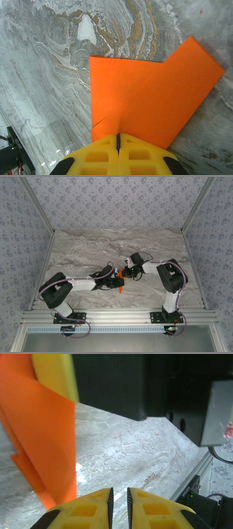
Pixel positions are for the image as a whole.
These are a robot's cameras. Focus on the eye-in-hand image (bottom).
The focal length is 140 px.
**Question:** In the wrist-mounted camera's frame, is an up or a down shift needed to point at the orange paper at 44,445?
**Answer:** Up

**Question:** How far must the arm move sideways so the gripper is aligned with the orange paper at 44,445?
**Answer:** 0.052 metres left

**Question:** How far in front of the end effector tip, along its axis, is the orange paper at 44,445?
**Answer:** ~0.017 metres

